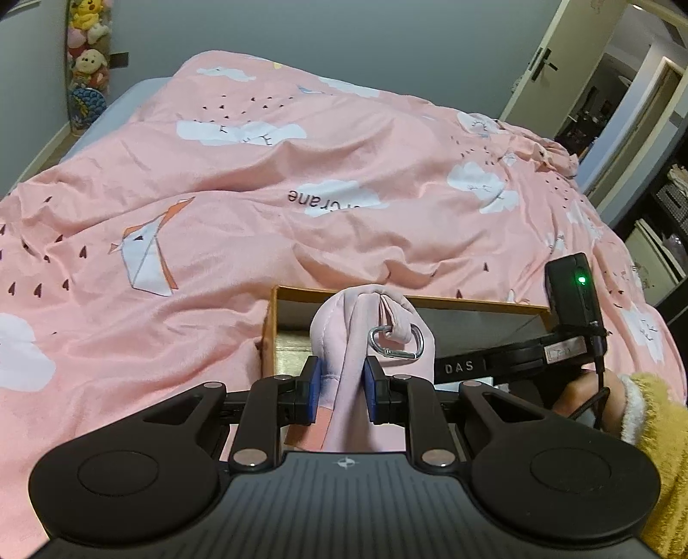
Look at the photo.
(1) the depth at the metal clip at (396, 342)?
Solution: 168 millimeters.
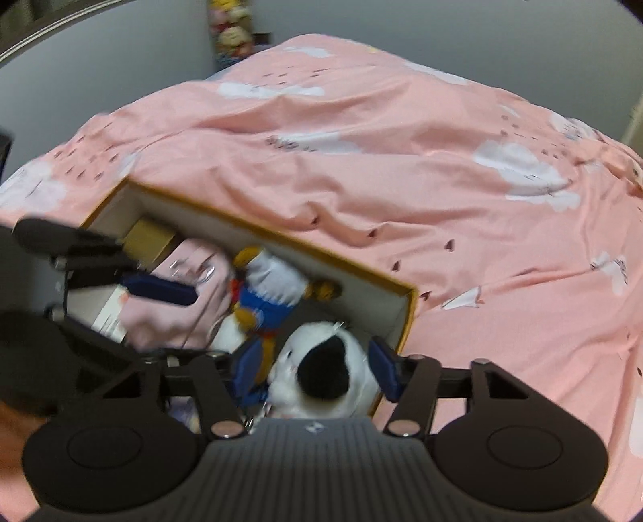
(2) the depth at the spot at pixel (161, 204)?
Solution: 261 millimeters.
